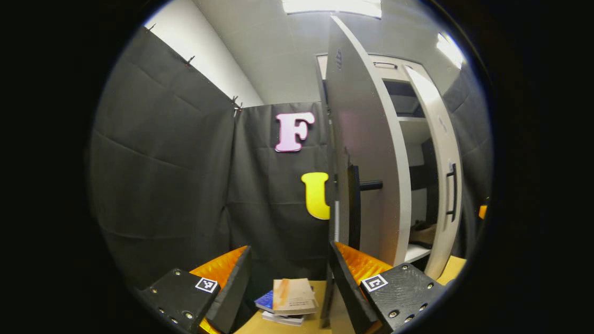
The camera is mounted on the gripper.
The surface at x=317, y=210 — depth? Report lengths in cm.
107.5 centimetres

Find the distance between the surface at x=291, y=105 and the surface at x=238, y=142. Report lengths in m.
0.552 metres

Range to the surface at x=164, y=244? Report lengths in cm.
61.4 centimetres

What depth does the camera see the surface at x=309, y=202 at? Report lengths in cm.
109.4 centimetres

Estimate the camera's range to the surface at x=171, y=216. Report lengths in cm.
72.0 centimetres

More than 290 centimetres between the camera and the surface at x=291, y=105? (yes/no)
No

